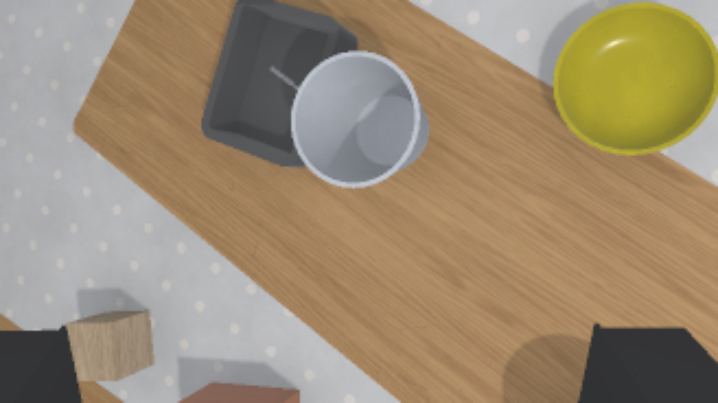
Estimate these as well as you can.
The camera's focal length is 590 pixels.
How far in front of the end effector tip, along its axis, is the cup in m?
0.355
How far in front of the tool tip does the cube @ 110,344 sit along the gripper's pointing direction, ignoring sideways offset in m?
0.320
Left or right: where is the tray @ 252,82 relative to the jaws?
left
Am I closer to the bowl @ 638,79 or to the surface at 195,325?
bowl
How far away along the pointing direction is the tray from the gripper fingertips in m?
0.397
How far left or right should I steer the arm to line up with the cube @ 110,344 in m?
left: 0.179
How far does the cup sit to either side of the jaws in m?
right: 0.019
